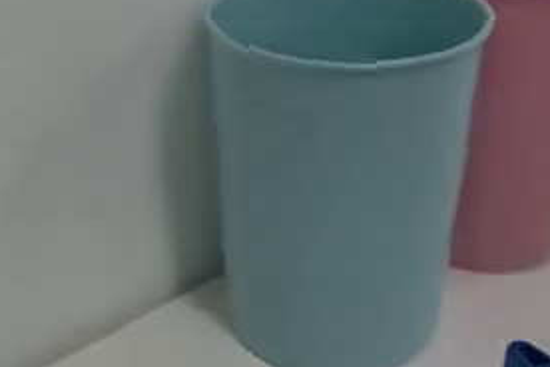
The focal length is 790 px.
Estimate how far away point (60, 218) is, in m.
0.49
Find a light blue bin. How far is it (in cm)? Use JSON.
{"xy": [341, 136], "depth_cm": 40.7}
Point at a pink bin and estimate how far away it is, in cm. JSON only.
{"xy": [547, 70], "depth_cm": 49.8}
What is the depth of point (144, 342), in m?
0.55
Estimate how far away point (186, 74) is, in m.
0.51
